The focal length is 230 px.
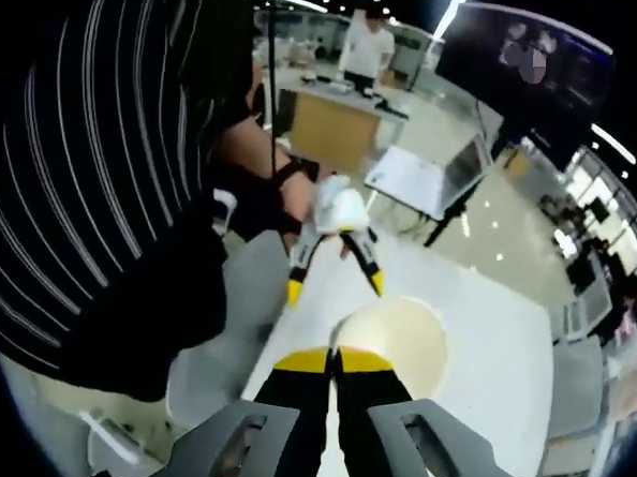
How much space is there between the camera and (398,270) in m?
0.656

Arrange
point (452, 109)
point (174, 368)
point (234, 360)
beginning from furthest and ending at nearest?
point (452, 109), point (234, 360), point (174, 368)

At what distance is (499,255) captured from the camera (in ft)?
7.171

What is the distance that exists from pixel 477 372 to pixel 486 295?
30.4cm

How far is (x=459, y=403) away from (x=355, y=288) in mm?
464

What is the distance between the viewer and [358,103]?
1.654 meters

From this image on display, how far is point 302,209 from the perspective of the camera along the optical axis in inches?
13.82

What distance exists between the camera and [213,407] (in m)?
0.330

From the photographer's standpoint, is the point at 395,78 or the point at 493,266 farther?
the point at 395,78

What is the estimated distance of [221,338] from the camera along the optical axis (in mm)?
390

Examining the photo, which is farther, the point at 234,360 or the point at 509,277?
the point at 509,277

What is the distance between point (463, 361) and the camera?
1.611 ft

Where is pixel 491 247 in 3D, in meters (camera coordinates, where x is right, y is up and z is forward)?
(2.161, -0.087, 2.250)

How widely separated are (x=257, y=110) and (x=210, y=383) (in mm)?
1057

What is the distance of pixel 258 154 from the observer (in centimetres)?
35.4

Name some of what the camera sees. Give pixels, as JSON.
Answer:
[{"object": "cup", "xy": [399, 340]}]

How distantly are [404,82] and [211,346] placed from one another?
6.370 m

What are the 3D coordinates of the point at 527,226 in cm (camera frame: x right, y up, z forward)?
(368.4, 25.9, 276.8)
